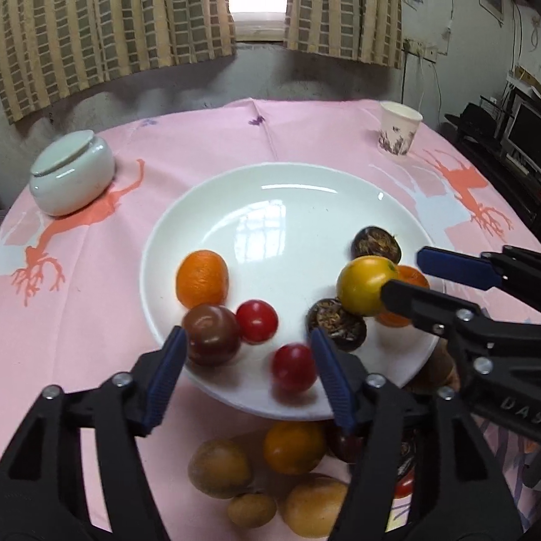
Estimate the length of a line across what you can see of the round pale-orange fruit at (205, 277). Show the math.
Real size: about 3.7 cm
Edges: (175, 282), (228, 274)
Size in pixels = sqrt((228 - 175)^2 + (282 - 274)^2) = 54 px
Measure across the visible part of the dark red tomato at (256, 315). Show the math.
Real size: about 2.9 cm
Edges: (252, 299), (263, 342)
Size in pixels = sqrt((263 - 252)^2 + (342 - 299)^2) = 44 px
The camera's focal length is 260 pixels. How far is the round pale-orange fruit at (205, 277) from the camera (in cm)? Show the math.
Distance from the camera = focal length * real size / size in pixels = 260 * 3.7 / 54 = 17.8 cm
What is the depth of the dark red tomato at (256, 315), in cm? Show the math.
Distance from the camera = focal length * real size / size in pixels = 260 * 2.9 / 44 = 17.1 cm
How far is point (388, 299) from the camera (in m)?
0.114
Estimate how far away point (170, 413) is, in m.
0.152
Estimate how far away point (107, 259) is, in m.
0.232
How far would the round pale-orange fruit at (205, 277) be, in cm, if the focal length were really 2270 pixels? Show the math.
Distance from the camera = focal length * real size / size in pixels = 2270 * 3.7 / 54 = 155.5 cm
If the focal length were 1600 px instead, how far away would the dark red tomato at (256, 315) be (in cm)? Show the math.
Distance from the camera = focal length * real size / size in pixels = 1600 * 2.9 / 44 = 105.5 cm
